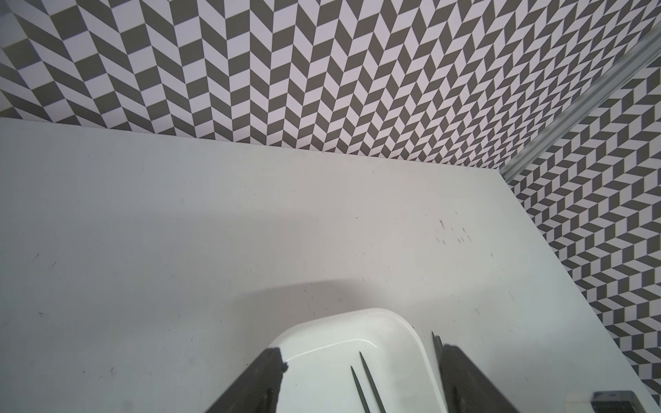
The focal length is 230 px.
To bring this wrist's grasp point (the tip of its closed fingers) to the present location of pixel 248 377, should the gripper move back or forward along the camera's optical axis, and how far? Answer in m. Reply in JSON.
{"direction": "back", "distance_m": 0.021}

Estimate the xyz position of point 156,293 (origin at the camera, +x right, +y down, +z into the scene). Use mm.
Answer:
(-204, 71, 242)

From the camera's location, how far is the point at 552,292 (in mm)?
474

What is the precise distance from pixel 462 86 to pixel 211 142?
440 millimetres

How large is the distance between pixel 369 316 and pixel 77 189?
0.362 meters

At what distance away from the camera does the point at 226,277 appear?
27.3 centimetres

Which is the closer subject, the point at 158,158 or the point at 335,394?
the point at 335,394

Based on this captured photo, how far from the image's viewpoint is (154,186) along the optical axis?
0.987 ft

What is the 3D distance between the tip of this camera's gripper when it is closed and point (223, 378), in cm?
20.1

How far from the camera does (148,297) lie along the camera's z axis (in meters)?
0.238

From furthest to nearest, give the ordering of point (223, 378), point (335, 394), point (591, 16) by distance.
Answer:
point (591, 16) → point (335, 394) → point (223, 378)

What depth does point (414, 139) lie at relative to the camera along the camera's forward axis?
0.494 meters

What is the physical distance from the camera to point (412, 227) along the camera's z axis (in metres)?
0.430

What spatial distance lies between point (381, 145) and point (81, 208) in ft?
1.485

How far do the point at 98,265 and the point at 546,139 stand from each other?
2.881ft

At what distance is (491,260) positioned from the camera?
458mm

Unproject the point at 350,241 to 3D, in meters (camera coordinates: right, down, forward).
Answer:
(0.002, 0.030, 0.365)

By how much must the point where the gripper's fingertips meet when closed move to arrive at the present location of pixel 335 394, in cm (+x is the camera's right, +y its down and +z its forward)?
(-1.6, 12.4, 15.3)

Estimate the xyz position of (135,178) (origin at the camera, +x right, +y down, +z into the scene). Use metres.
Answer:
(-0.277, -0.052, 0.298)

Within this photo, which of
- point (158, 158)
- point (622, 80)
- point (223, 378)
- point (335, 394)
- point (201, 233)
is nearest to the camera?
point (223, 378)

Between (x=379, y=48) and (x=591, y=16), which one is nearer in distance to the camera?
(x=379, y=48)

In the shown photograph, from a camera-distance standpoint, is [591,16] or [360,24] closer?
[360,24]

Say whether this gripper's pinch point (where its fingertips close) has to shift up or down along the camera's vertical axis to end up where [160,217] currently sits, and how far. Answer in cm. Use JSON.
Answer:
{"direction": "up", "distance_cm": 5.4}

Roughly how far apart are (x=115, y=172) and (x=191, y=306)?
19.7 centimetres

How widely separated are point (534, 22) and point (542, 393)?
522 mm

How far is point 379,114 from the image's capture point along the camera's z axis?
419 millimetres

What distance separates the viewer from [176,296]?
0.247 m
